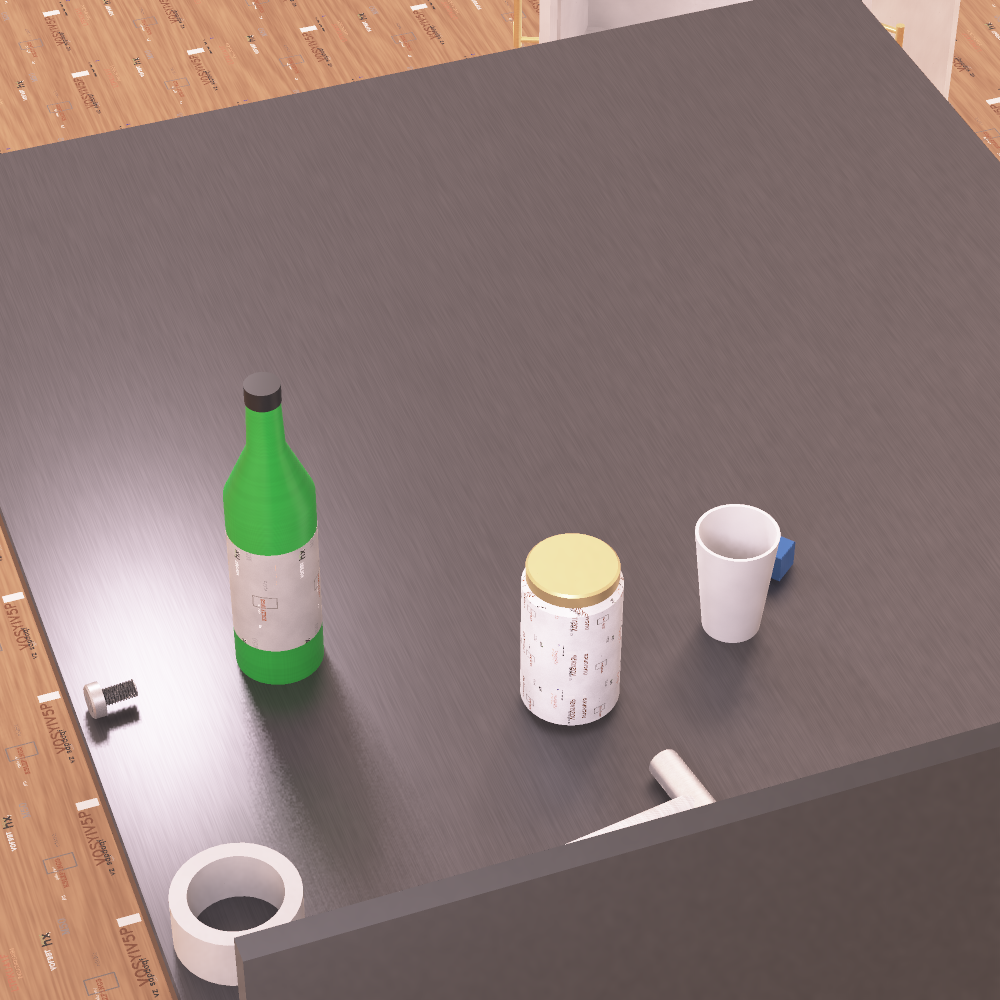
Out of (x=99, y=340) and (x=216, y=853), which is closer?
(x=216, y=853)

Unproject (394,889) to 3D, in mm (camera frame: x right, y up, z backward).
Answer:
(-84, -309, -2316)

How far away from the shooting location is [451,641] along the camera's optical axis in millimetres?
2525

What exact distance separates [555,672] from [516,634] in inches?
5.28

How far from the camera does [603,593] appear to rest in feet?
7.733

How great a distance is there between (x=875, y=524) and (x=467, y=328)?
467 millimetres

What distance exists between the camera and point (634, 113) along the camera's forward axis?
10.249ft

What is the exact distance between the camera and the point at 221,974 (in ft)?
7.337

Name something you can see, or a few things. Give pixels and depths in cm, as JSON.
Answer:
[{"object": "cup", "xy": [734, 569], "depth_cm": 245.3}]

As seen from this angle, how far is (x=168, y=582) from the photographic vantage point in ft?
8.462

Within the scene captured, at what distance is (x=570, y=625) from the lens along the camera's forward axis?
7.758 feet

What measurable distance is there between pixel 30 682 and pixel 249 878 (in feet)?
4.991

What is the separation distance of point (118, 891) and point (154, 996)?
6.63 inches

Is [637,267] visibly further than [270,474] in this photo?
Yes

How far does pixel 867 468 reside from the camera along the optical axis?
2.696 m

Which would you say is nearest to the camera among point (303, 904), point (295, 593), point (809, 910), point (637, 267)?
point (809, 910)

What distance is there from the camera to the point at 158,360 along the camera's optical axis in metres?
2.810

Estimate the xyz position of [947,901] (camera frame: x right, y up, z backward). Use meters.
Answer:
(0.310, -0.278, -2.022)
